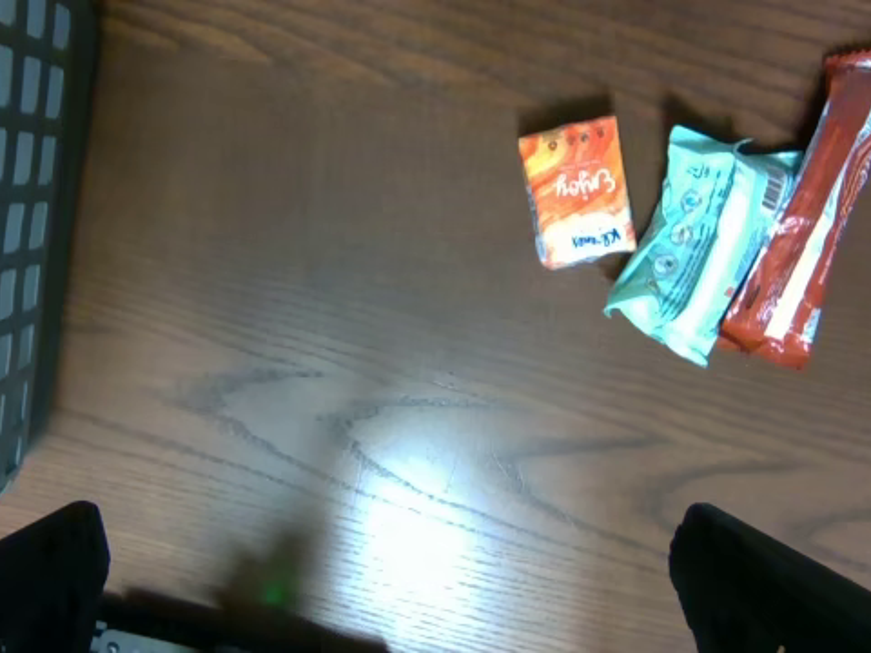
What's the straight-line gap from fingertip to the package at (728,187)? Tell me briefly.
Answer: The package at (728,187) sits 313 mm from the gripper's fingertips.
